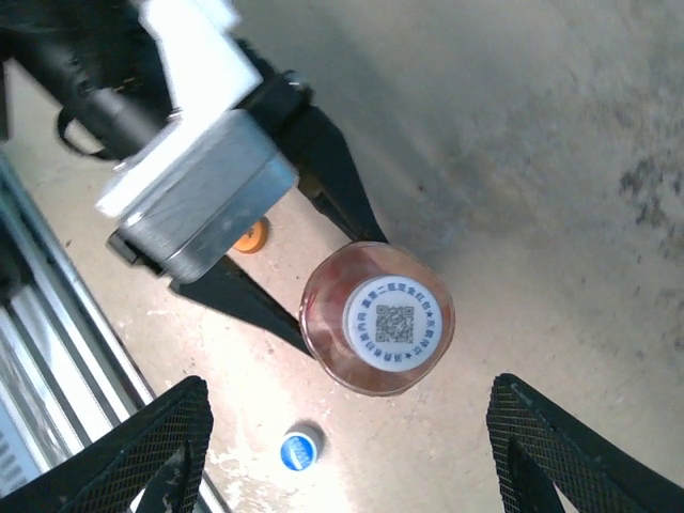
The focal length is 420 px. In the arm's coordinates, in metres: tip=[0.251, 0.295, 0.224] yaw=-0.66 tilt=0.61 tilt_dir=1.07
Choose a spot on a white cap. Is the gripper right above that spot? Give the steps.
White cap: at (393, 322)
Spot straight below the gripper: (361, 373)
Gap right in the picture ≈ 0.011 m
Gap up in the picture ≈ 0.016 m
Picture right, in the arm's axes = (cos(yaw), sin(yaw)) = (cos(-0.66), sin(-0.66)) = (0.790, -0.613)
Picture up, in the arm's axes = (-sin(yaw), cos(yaw)) = (0.613, 0.790)
Move = gap right · picture right + gap up · picture up = 0.011 · (0.790, -0.613) + 0.016 · (0.613, 0.790) = (0.018, 0.006) m
New position = tip + move = (0.251, 0.295) + (0.018, 0.006) = (0.269, 0.301) m
Length of the move = √(0.018² + 0.006²) = 0.019 m
Lined up (within 0.02 m)? 0.019 < 0.02, so yes
